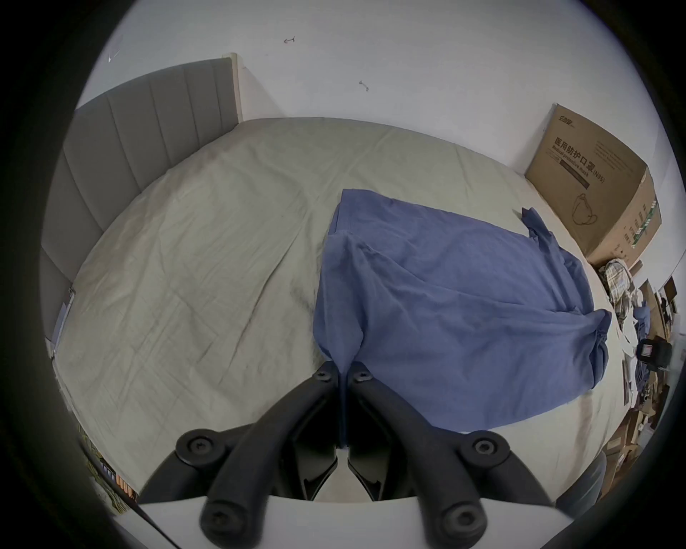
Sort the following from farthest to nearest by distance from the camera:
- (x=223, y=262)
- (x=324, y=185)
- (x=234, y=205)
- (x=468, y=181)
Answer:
1. (x=468, y=181)
2. (x=324, y=185)
3. (x=234, y=205)
4. (x=223, y=262)

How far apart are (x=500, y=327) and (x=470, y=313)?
0.160ft

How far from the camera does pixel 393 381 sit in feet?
0.528

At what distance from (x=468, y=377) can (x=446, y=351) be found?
40 millimetres

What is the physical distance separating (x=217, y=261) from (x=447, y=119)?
100.1 centimetres

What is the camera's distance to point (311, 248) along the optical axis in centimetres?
25.2

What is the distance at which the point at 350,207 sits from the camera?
0.301 metres

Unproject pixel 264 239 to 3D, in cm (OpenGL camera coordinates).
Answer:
(-10.5, 4.8, -25.5)

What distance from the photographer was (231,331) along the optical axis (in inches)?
7.13

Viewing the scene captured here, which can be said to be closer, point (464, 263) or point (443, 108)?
point (464, 263)

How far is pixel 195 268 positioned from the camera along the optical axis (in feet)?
0.720

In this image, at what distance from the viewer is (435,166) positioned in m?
0.463

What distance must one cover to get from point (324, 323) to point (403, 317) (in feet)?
0.253

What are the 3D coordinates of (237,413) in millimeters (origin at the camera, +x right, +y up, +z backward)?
(-95, -123, -137)

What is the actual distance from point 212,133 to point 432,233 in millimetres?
872

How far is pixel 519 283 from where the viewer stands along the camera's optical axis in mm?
245

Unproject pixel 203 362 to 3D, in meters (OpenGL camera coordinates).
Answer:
(-0.139, -0.086, -0.158)

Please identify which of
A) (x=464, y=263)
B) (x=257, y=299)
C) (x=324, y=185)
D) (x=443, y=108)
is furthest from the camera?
(x=443, y=108)

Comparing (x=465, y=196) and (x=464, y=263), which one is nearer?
(x=464, y=263)

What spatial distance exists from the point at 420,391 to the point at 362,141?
0.623m

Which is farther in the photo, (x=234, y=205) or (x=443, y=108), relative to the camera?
(x=443, y=108)

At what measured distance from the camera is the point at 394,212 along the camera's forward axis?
30.4cm

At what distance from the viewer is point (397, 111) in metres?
0.669
